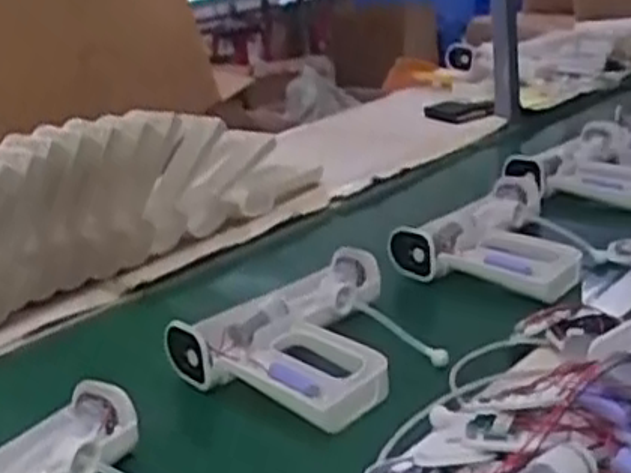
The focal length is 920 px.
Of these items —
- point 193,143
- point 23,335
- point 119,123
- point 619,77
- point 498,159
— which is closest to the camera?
point 23,335

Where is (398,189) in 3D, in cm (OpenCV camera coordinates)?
(11.7, -6.6, 129.0)

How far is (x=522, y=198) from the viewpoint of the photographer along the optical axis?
105.2 centimetres

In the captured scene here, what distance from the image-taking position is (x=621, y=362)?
0.482 meters

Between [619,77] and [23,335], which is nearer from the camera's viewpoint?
[23,335]

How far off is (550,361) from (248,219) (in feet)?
1.840

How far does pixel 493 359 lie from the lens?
0.732 m

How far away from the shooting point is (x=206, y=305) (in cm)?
115.3

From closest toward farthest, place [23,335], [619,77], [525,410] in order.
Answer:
[525,410] < [23,335] < [619,77]

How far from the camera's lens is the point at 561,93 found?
1645mm

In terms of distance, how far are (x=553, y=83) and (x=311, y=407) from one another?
119.8 centimetres

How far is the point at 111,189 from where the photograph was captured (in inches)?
41.58

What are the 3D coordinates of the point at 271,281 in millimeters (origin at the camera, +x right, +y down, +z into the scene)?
(-55, 56, 1143)

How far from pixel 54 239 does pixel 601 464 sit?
0.698 m

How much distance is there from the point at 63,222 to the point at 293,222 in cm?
27.2

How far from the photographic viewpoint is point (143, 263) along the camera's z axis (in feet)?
3.537

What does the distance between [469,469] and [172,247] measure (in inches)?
24.40

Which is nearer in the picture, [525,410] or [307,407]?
[525,410]

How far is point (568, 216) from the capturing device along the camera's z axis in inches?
40.37

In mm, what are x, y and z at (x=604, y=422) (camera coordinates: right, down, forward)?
(158, 102, 496)

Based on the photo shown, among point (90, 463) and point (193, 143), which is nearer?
point (90, 463)

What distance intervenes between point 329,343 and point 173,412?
164 mm

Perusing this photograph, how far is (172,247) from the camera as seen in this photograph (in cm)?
107.4
